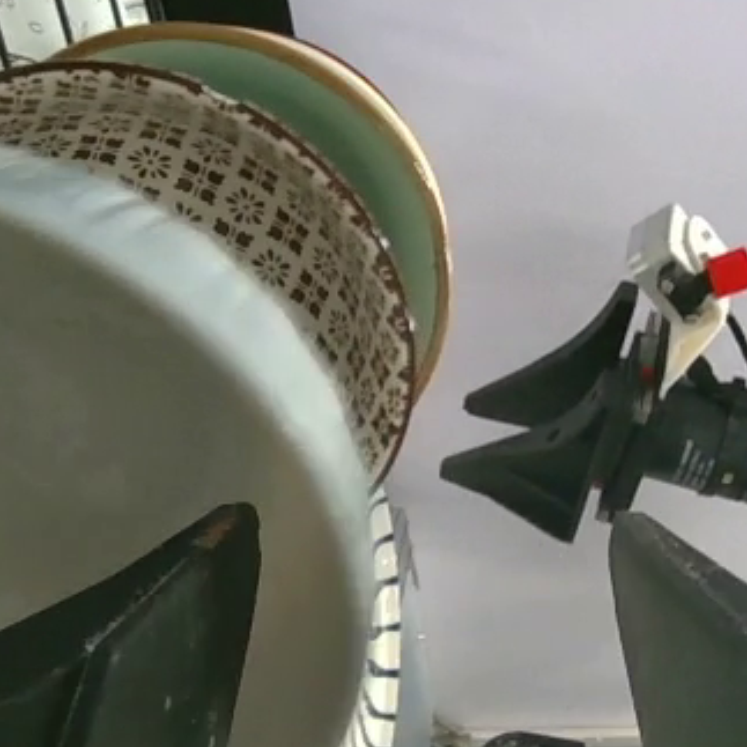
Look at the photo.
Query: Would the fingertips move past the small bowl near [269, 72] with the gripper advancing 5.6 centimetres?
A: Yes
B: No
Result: B
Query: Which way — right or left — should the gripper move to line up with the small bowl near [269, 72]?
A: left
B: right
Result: A
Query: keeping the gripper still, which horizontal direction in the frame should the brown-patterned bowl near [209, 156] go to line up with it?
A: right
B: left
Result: A
